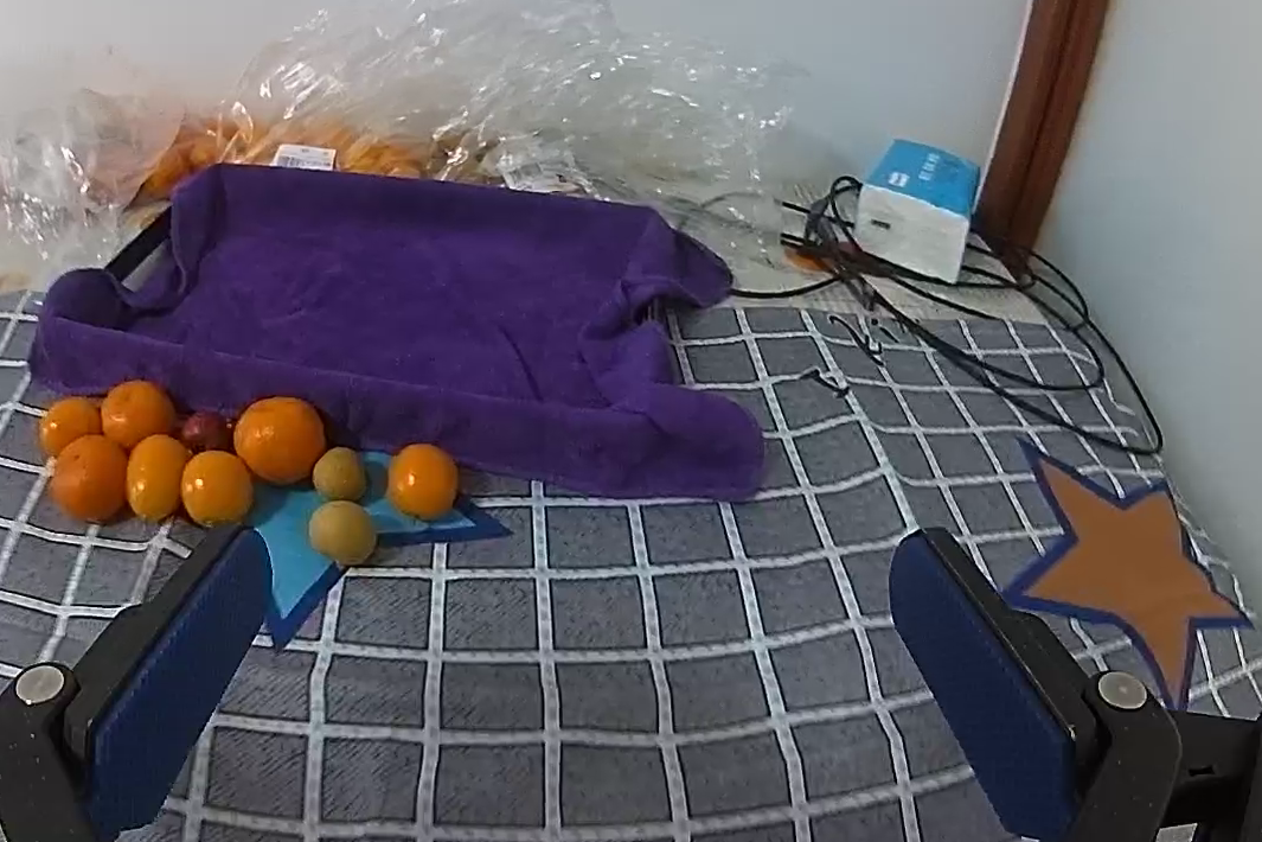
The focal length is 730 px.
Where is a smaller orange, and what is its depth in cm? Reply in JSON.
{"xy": [424, 478], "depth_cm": 29.8}
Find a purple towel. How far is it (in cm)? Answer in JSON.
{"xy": [484, 323], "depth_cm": 41.0}
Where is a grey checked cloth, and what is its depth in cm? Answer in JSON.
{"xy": [615, 778], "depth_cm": 21.6}
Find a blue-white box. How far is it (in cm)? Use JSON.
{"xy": [918, 195], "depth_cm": 49.2}
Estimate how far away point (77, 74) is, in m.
0.559
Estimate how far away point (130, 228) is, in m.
0.438
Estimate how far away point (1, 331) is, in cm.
35.8
